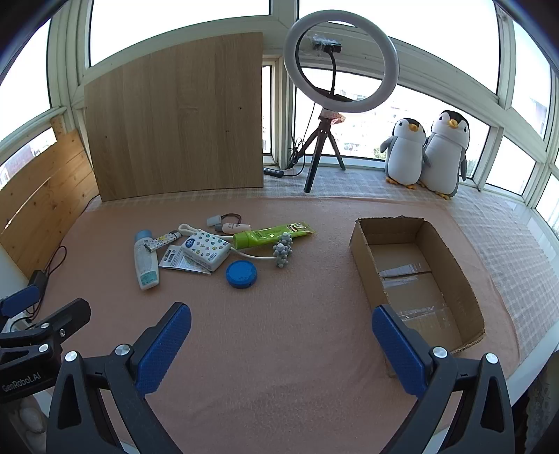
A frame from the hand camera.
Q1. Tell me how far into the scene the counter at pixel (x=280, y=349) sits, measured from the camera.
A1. 26.4cm

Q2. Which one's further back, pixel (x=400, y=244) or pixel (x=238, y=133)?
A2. pixel (x=238, y=133)

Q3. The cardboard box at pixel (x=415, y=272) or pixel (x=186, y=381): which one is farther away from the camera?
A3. the cardboard box at pixel (x=415, y=272)

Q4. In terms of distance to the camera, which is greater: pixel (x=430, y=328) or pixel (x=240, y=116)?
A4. pixel (x=240, y=116)

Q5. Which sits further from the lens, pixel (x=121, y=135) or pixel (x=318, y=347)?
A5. pixel (x=121, y=135)

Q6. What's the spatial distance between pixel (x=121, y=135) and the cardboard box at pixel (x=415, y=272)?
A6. 78.4cm

